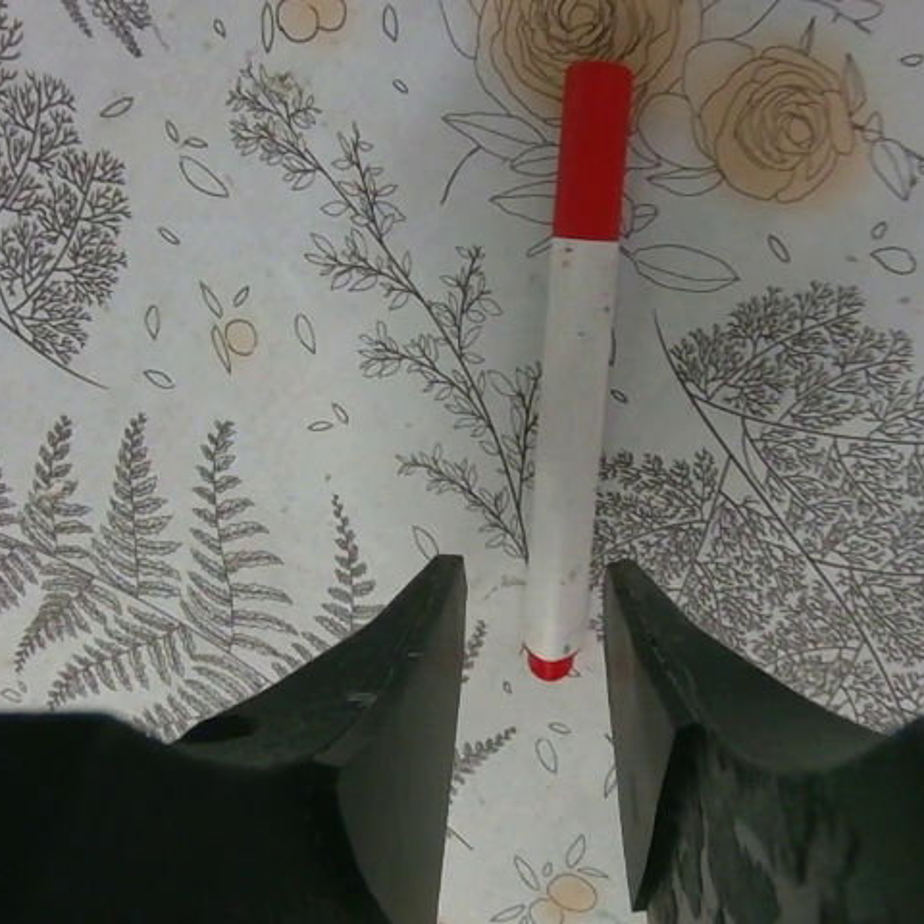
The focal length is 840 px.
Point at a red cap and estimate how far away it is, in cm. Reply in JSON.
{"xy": [595, 120], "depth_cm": 14.9}
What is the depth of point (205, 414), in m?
0.180
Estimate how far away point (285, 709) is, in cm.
7.9
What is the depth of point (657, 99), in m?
0.154
